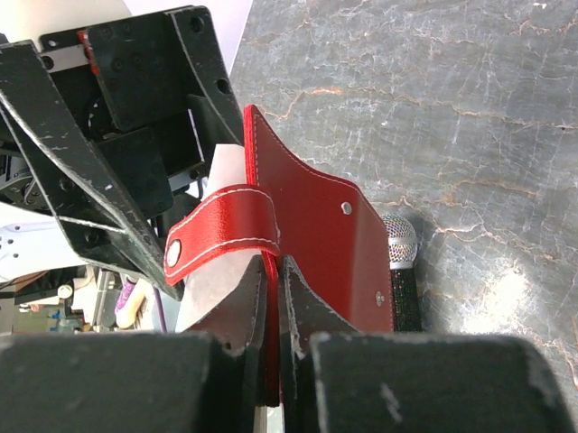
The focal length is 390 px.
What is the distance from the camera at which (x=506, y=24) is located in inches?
11.85

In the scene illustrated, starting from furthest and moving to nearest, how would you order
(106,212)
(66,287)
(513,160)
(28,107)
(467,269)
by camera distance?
(66,287), (467,269), (513,160), (106,212), (28,107)

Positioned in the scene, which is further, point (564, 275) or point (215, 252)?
point (564, 275)

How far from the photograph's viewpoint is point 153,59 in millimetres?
193

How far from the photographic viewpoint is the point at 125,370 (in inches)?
1.25

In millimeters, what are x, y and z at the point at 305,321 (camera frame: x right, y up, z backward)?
(4, -23, -84)

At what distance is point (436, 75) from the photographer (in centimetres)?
34.7

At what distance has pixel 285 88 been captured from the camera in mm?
534

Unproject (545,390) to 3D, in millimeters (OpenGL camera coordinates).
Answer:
(21, -14, -32)

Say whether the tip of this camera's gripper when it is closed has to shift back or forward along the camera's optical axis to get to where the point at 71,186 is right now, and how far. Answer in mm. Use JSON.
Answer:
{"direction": "forward", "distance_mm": 31}

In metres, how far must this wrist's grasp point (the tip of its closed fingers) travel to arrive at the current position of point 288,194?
0.029

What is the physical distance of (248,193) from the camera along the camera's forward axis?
0.432ft

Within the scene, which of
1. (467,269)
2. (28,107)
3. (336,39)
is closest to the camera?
(28,107)

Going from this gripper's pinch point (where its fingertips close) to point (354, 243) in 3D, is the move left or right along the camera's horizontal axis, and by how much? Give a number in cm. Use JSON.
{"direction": "right", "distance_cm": 3.6}

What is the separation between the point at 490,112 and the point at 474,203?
7.2 centimetres

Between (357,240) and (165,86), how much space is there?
0.126 m

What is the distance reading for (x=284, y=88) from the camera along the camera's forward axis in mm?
537

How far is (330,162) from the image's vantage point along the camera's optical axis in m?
0.453

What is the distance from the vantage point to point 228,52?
67.2cm

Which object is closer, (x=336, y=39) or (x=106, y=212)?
(x=106, y=212)

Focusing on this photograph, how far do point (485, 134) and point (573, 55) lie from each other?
72 mm

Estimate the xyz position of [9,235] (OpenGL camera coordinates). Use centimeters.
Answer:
(-31.9, -2.2, -43.3)

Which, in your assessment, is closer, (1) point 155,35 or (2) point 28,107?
(2) point 28,107

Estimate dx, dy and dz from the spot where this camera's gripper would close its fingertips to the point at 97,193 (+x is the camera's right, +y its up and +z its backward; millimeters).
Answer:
(-73, 27, -6)

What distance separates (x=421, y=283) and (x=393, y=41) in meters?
0.238

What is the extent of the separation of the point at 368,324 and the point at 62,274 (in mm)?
1475

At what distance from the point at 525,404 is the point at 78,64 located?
209 millimetres
